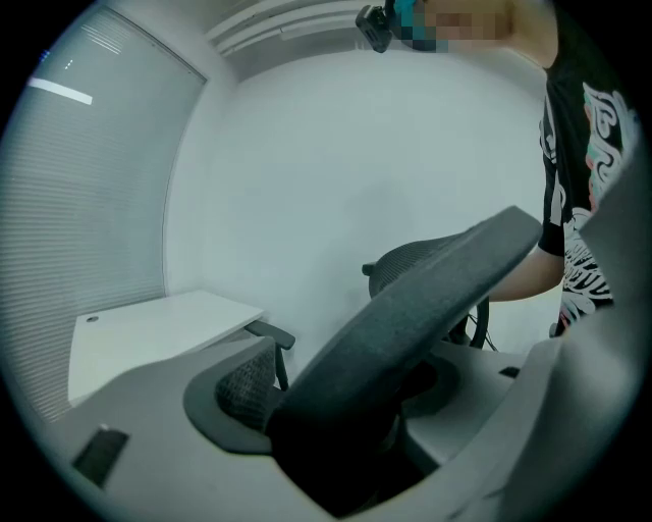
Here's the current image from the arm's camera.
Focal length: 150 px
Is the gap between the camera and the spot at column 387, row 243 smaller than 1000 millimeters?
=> yes
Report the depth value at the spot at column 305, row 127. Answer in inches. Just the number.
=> 27.7
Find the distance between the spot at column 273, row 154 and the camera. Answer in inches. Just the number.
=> 29.7
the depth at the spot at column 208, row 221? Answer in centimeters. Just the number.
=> 88.8
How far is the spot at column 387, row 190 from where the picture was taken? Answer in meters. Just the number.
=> 0.637
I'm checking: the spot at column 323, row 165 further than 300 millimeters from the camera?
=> yes
